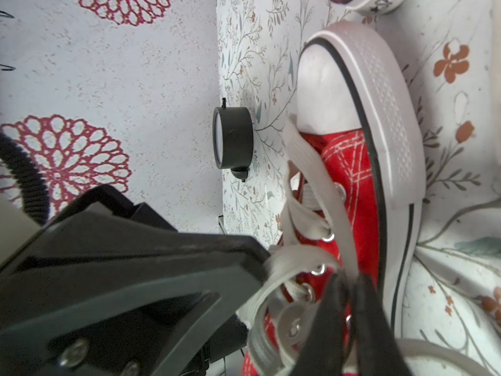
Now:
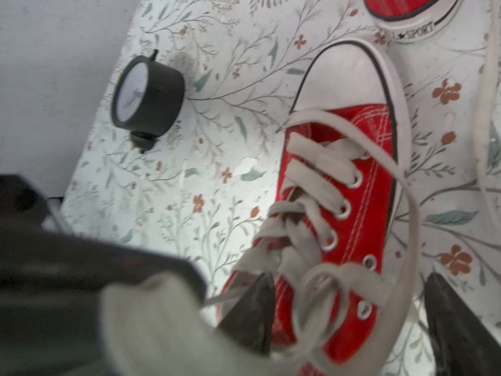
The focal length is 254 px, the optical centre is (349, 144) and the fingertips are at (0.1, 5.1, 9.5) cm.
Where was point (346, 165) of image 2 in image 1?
[311, 219]
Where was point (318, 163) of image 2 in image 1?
[291, 214]
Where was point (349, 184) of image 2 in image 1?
[320, 238]
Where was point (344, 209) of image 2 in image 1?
[319, 265]
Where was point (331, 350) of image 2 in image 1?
out of view
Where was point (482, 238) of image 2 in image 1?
out of view
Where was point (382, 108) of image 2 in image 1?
[353, 137]
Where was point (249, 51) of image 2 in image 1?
[277, 74]
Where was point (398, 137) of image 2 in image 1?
[382, 167]
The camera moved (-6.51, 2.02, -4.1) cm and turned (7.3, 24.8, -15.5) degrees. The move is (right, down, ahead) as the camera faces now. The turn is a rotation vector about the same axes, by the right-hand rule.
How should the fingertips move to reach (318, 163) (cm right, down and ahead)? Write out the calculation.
Match in image 1: (291, 214)
Lens distortion: small
With the camera's turn undone = (291, 214) rotated by (-7.3, -24.8, 15.5) degrees = (118, 232)
Shift in x = 118 - 318 = -200 px
Pixels from centre = 118 - 349 = -231 px
Depth = (focal length * move right - pixels from centre * move ahead) / shift = (254 * (-6.51) - (-231) * (-4.1)) / (-200) = (-1653.54 - 947.1) / (-200) = -2600.64 / (-200) = 13.0 cm
Right of the camera = (x - centre x) * depth / focal length = (318 - 349) * 13.0 / 254 = -1.6 cm
Down from the camera = (y - centre y) * depth / focal length = (163 - 144) * 13.0 / 254 = 1.0 cm
Offset = (right, down, depth) - fingertips = (-1.6, 1.0, 13.0) - (0.1, 5.1, 9.5) = (-1.7, -4.1, 3.5) cm
Would closing now pinch that exact spot? no
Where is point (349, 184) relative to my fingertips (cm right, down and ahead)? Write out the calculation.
Match in image 1: (320, 238)
Lens distortion: small
With the camera's turn undone = (320, 238) rotated by (-7.3, -24.8, 15.5) degrees = (151, 268)
Shift in x = 151 - 349 = -198 px
Pixels from centre = 151 - 349 = -198 px
Depth = (focal length * move right - pixels from centre * move ahead) / shift = (254 * (-6.51) - (-198) * (-4.1)) / (-198) = (-1653.54 - 811.8) / (-198) = -2465.34 / (-198) = 12.5 cm
Right of the camera ~ 0.0 cm
Down from the camera ~ 1.8 cm
Offset = (right, down, depth) - fingertips = (0.0, 1.8, 12.5) - (0.1, 5.1, 9.5) = (-0.1, -3.3, 3.0) cm
Would closing now pinch that exact spot? no
